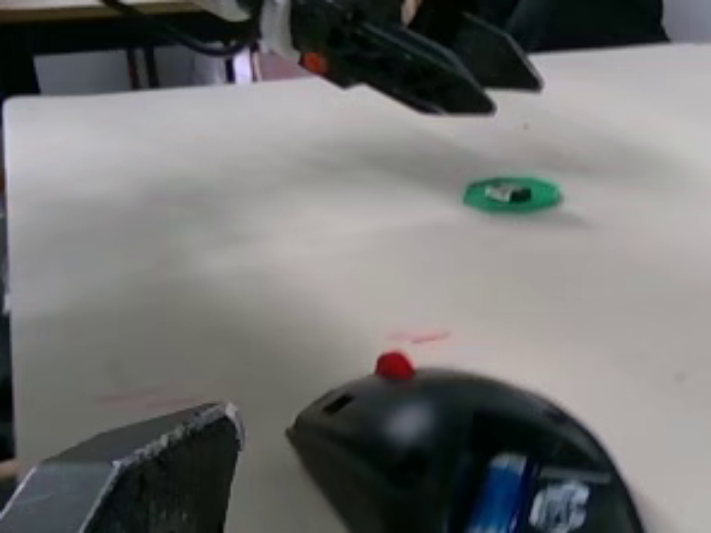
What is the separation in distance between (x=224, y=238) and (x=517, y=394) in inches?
9.19

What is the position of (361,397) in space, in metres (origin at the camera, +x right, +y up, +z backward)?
(0.001, -0.034, -0.242)

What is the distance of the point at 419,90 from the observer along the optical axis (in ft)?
1.485

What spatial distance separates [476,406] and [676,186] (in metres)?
0.302

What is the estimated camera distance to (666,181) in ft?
1.589

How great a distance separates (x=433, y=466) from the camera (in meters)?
0.206

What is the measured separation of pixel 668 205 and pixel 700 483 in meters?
0.242

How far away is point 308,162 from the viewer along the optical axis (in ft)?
1.813

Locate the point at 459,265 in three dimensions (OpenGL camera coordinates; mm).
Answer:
(42, 1, -388)

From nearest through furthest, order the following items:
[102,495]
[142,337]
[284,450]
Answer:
[102,495], [284,450], [142,337]

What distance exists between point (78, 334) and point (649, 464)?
0.705 ft

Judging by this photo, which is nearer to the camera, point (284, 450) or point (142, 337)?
point (284, 450)

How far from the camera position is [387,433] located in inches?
8.71

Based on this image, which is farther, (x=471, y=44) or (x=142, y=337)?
(x=471, y=44)

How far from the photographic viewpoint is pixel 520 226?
428 mm

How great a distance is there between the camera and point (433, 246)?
0.410 m

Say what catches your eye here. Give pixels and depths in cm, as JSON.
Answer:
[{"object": "blue battery", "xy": [493, 505], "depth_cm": 19.6}]

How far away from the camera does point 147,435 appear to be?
8.2cm
